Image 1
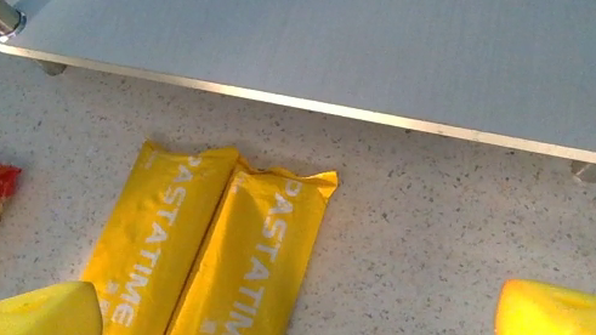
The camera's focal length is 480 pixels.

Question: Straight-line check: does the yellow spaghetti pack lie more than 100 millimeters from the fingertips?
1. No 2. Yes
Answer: 2.

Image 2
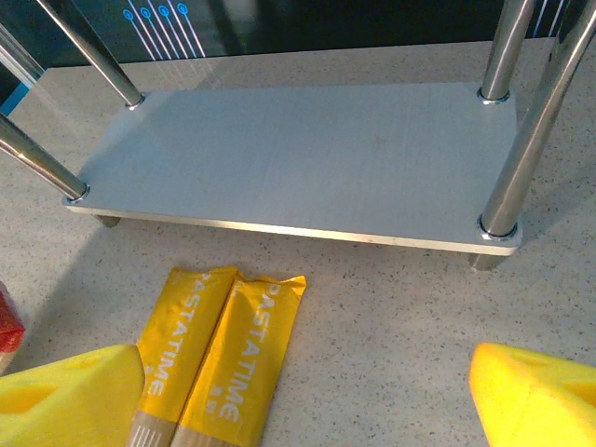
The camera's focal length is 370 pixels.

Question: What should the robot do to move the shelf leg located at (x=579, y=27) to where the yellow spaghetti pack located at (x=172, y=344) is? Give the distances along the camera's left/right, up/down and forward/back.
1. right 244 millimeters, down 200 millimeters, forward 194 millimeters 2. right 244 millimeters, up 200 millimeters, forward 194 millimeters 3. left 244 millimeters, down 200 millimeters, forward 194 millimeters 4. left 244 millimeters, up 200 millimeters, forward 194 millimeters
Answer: 3.

